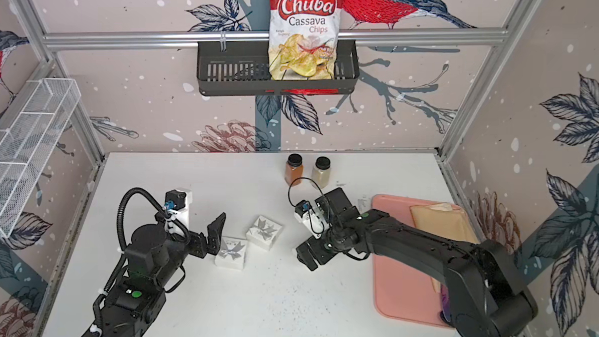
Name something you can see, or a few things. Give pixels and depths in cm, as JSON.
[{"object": "orange spice jar", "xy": [294, 166], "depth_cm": 108.1}]
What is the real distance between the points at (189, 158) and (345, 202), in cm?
65.7
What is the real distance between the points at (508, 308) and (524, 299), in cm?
2.7
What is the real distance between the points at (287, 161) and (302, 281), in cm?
35.2
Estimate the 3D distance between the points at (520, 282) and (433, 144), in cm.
51.0
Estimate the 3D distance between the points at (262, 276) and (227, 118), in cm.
51.7
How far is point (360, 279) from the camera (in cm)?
93.6
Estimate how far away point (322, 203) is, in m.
0.773
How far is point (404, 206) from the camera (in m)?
1.080
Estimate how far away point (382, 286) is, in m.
0.910
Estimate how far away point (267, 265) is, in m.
0.969
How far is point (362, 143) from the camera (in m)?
1.258
